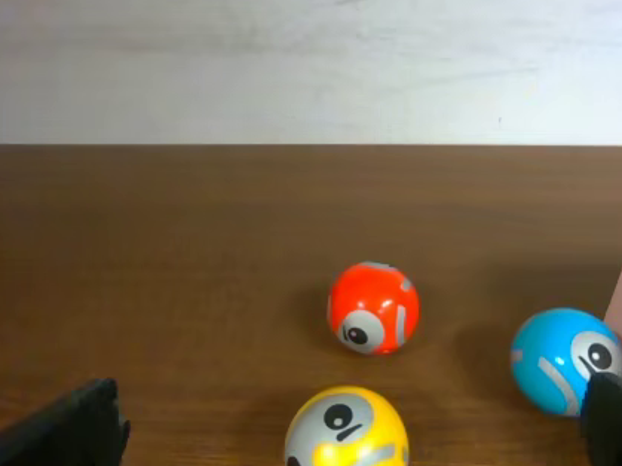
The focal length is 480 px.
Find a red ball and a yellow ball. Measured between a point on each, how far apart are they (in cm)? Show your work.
Red ball: pixel (374, 297), depth ≈ 29.1 cm
Yellow ball: pixel (348, 440), depth ≈ 20.3 cm
Difference across the image ≈ 5.0 cm
Depth difference = 29.1 - 20.3 = 8.8 cm
Straight-line distance = √(difference across the image² + depth difference²) = √(5.0² + 8.8²) = 10.1 cm
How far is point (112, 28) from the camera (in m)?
0.56
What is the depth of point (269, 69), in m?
0.57
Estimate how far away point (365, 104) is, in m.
0.59
